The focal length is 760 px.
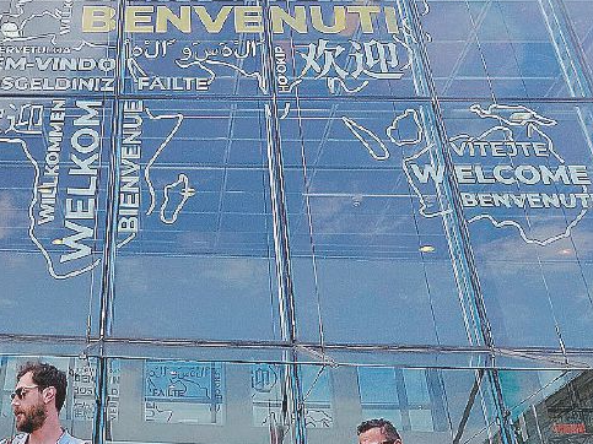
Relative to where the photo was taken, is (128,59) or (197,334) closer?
(197,334)

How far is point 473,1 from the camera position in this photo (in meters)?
9.80

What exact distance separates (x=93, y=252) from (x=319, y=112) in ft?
10.1

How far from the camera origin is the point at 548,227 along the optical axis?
28.1ft

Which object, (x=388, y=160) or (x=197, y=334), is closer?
(x=197, y=334)

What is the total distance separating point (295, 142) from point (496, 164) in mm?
2111

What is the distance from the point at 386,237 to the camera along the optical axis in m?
8.35

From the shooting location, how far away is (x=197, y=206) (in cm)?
812

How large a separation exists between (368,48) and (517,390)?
4.12m

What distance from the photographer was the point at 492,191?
28.3 ft

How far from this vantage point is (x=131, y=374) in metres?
7.01

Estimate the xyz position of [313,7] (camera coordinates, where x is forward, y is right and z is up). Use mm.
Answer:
(9458, 164, 2632)

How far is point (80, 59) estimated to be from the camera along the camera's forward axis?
28.1 feet

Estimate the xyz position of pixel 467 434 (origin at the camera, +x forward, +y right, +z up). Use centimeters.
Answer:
(751, 144, -190)

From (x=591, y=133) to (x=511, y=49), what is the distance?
1.30 meters

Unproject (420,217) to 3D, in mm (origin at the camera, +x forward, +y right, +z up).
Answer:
(8493, 1213, 65)

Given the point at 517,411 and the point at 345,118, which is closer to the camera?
the point at 517,411

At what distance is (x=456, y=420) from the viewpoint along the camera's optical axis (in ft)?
24.8

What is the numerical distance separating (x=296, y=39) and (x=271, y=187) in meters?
1.99

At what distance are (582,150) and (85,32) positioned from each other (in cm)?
570

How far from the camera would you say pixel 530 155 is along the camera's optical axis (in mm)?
8965
